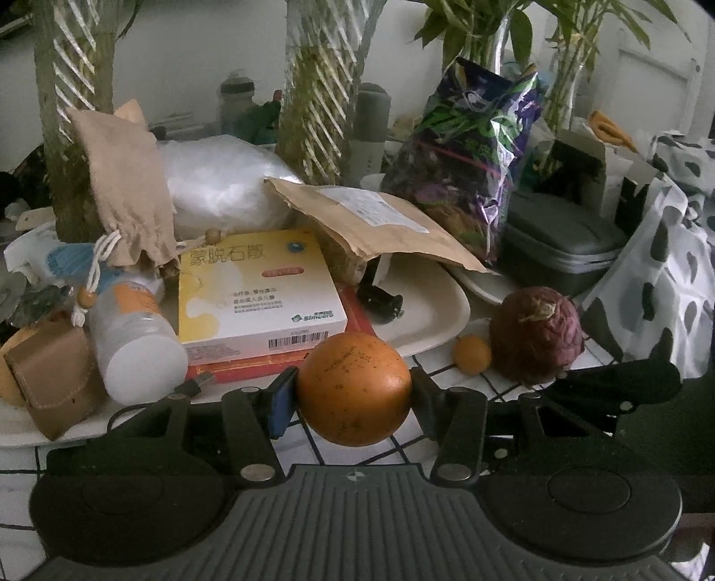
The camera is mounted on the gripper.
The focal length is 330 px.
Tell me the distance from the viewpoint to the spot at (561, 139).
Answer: From where the picture was taken, the spot at (561, 139) is about 0.431 m away.
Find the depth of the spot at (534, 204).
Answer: The camera is separated from the spot at (534, 204) by 0.340 m.
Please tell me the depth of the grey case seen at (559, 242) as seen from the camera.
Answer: The distance from the camera to the grey case seen at (559, 242) comes out to 0.279 m.
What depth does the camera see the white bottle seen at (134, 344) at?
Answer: The camera depth at the white bottle seen at (134, 344) is 0.143 m.
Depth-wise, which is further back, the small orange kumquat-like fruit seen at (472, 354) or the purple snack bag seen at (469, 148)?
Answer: Of the small orange kumquat-like fruit seen at (472, 354) and the purple snack bag seen at (469, 148), the one sitting further away is the purple snack bag.
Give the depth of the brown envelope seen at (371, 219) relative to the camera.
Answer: The brown envelope seen at (371, 219) has a depth from the camera of 0.212 m.
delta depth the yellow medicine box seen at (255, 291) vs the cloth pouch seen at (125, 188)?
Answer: Subtracting the depth of the cloth pouch seen at (125, 188) from that of the yellow medicine box seen at (255, 291) gives 0.057 m.
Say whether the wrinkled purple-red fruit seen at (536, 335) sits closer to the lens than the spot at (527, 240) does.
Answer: Yes
